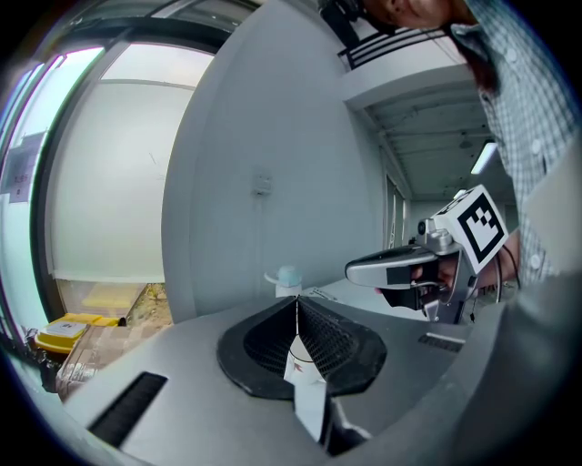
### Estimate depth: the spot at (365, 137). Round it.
around 135 centimetres

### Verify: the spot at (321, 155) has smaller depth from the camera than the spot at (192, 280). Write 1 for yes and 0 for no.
0

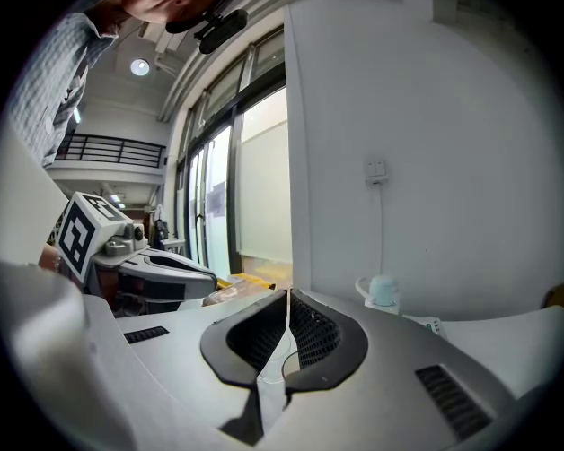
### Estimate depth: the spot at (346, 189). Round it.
around 49 centimetres

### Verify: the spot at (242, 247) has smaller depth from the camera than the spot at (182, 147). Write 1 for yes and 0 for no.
1

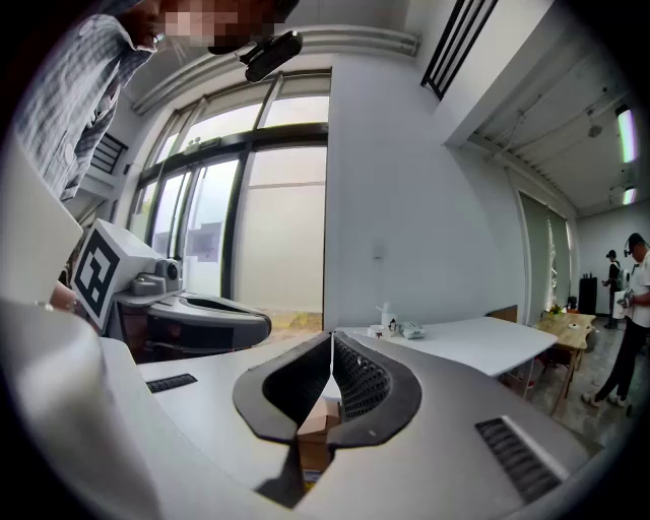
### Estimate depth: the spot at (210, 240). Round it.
around 140 centimetres

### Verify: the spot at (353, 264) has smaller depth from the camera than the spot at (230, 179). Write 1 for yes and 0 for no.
1

